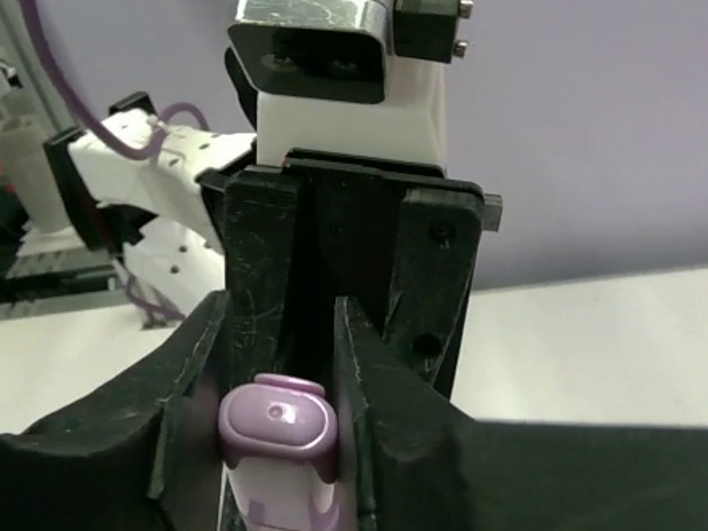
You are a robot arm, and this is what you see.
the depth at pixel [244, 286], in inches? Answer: 7.3
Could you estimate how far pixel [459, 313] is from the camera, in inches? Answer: 7.1
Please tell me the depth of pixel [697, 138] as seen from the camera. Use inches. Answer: 26.9
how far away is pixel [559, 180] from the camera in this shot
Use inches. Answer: 28.1
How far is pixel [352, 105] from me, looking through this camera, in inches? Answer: 7.4
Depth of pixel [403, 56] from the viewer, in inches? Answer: 6.9
